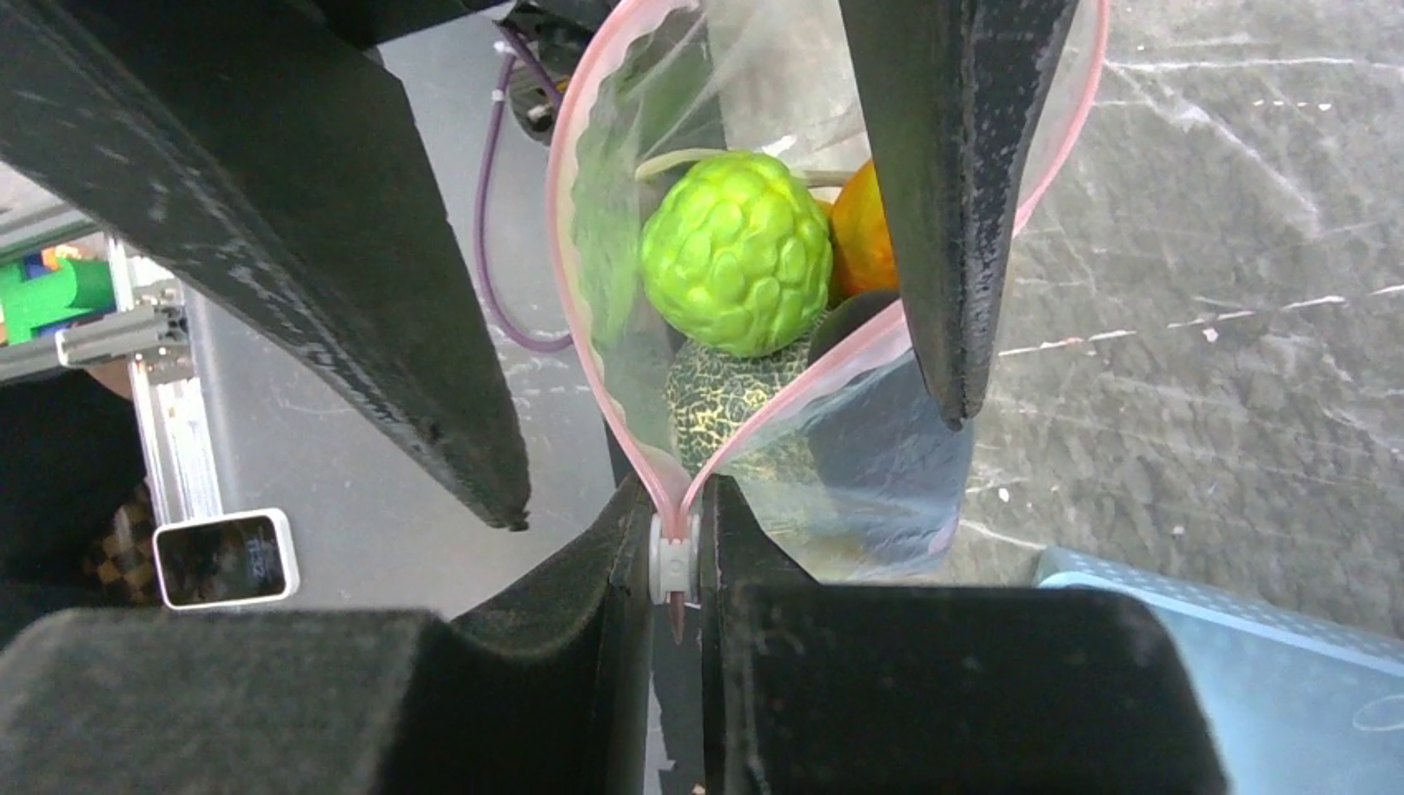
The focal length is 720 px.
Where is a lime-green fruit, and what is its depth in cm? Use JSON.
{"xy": [739, 255], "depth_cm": 24.3}
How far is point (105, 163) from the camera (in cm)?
6.5
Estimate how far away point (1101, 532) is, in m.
0.42
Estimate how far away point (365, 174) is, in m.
0.09
